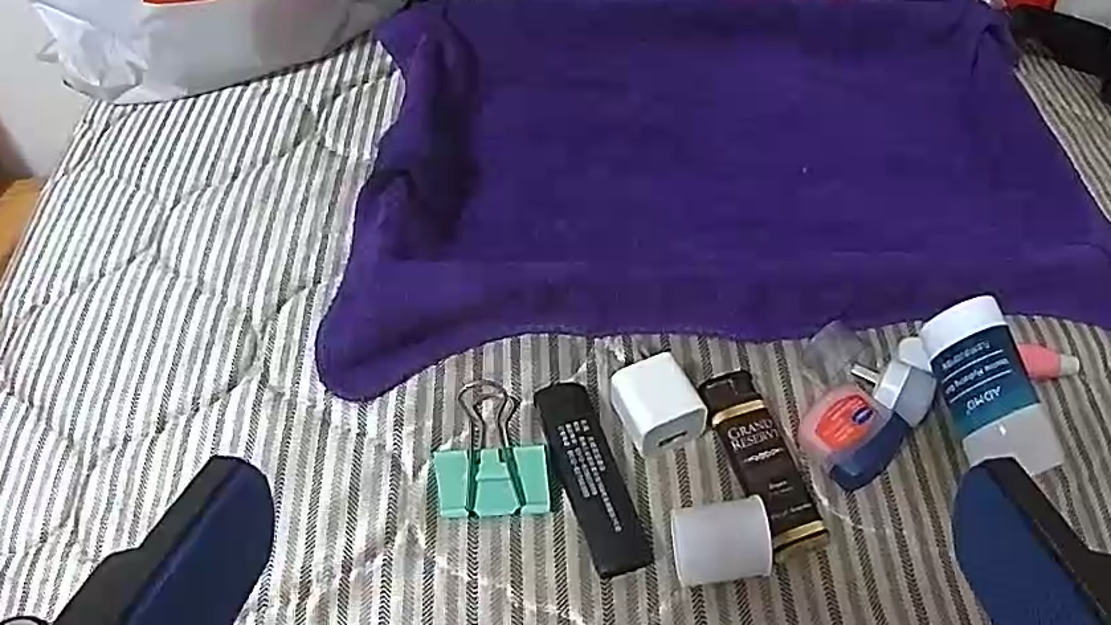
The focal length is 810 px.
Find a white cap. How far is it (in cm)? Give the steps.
Pixel: (719, 540)
Opposite edges: (673, 549), (768, 535)
Apparent size = sqrt((768 - 673)^2 + (549 - 535)^2) = 96 px
Real size: about 3.2 cm
Distance = focal length * real size / apparent size = 810 * 3.2 / 96 = 27.0 cm
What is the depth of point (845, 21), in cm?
46.4
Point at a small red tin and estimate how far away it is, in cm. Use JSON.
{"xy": [836, 419], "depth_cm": 29.6}
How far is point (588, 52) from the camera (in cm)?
46.1
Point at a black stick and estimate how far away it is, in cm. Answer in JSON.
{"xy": [591, 478], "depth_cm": 28.8}
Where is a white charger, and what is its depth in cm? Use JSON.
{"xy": [660, 405], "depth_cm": 29.4}
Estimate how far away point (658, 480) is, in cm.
29.9
